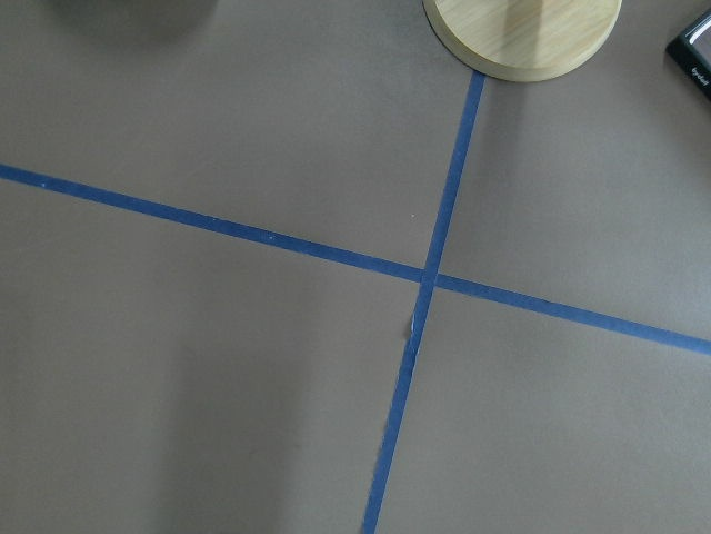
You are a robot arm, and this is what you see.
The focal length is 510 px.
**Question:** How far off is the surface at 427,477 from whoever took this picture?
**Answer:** 364 mm.

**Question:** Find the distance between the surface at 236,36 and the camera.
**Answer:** 381 mm.

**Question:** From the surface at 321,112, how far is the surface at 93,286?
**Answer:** 207 mm.

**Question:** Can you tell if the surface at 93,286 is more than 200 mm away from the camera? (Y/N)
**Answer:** Y.

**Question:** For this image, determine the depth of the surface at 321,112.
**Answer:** 378 mm.

